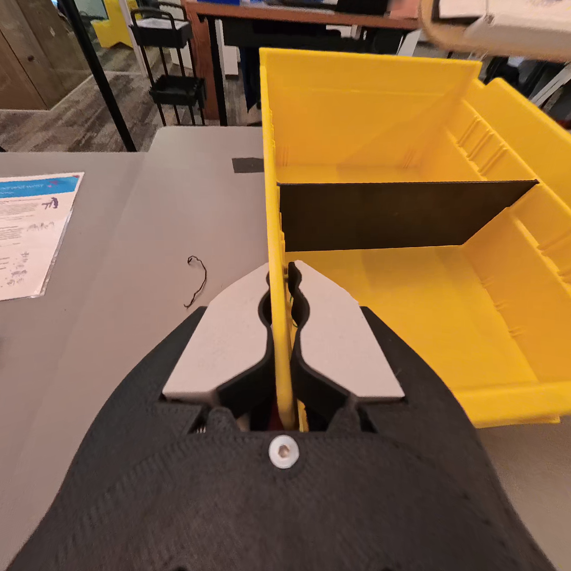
camera proximity the grey table near 139,247 vs the printed sheet near 28,231	The grey table.
estimated 3D distance, the empty yellow bin near 355,108 to the printed sheet near 28,231	18.0 inches.
farther from lens, the black divider near 386,216 or the empty yellow bin near 355,108	The empty yellow bin.
farther from camera (the point at 121,95 vs the point at 288,212)	The point at 121,95.
